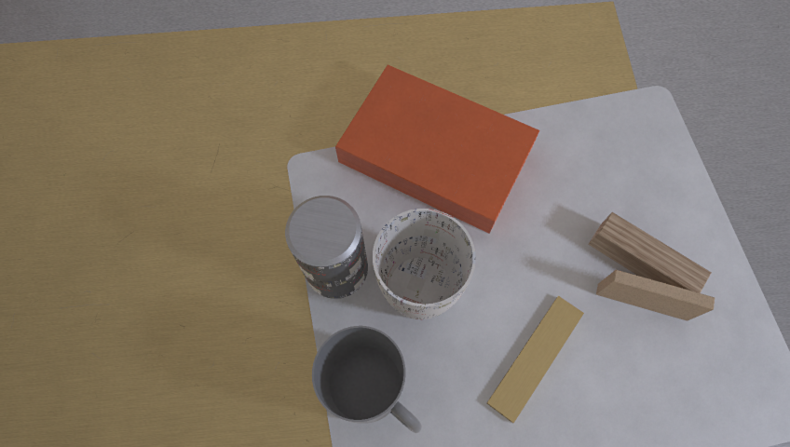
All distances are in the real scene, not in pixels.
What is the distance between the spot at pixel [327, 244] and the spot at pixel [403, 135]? 19cm.
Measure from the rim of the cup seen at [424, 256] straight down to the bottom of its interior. 10cm.
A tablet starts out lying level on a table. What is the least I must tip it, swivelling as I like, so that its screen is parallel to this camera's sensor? 21°.
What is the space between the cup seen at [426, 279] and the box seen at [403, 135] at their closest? 5cm.
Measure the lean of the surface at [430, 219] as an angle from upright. 2°.
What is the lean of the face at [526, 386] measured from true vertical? 90°.
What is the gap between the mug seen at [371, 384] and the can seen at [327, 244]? 5cm.
